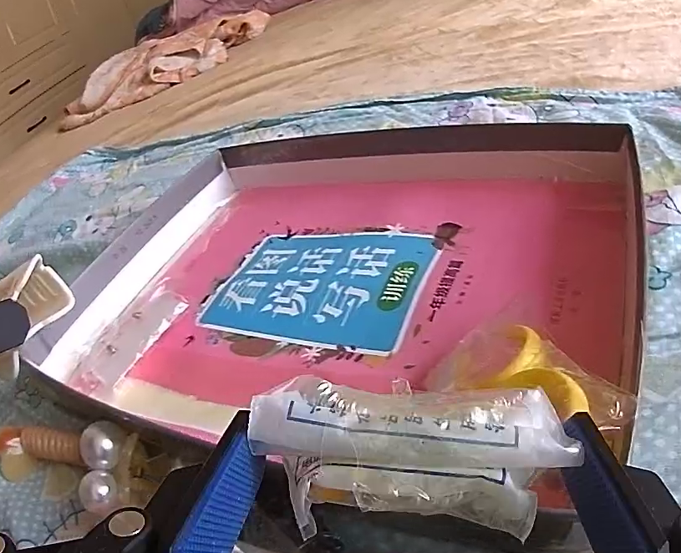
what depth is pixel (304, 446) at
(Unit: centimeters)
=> 9.9 cm
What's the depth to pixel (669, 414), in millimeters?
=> 151 mm
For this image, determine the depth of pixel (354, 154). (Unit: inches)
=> 13.3 in
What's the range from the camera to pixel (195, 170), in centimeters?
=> 37.2 cm
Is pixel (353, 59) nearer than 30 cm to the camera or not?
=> nope
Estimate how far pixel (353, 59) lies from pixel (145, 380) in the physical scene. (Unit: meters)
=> 0.507 m
